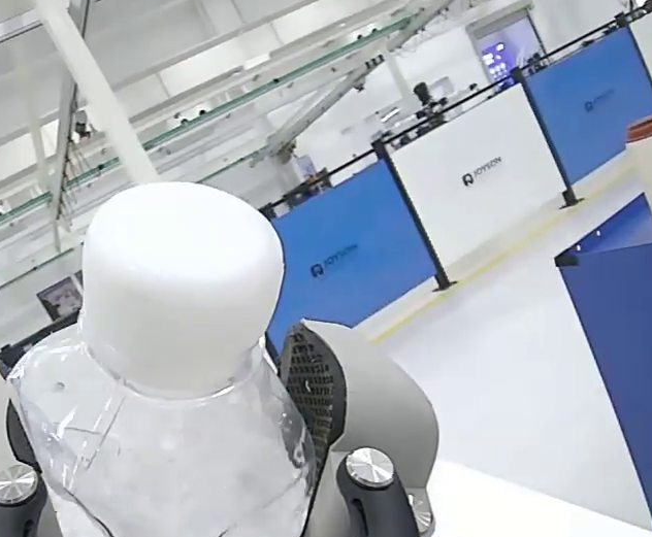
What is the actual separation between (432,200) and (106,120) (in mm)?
2157

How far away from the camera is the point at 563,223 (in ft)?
13.128

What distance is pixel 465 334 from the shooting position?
2.850m

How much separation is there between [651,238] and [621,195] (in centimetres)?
365.9

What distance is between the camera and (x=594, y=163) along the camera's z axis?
4316mm

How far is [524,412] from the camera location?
191.3cm

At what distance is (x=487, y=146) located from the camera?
3843 millimetres

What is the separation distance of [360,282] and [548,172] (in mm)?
1718

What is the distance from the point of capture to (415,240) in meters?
3.529

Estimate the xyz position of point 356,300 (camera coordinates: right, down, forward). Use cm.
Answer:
(15.0, 21.9, 336.3)

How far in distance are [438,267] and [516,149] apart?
1073 mm

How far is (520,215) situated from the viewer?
390.6 cm

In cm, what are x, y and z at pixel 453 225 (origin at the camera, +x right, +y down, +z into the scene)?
(79.9, -27.1, 365.0)

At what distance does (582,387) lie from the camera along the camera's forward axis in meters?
1.925
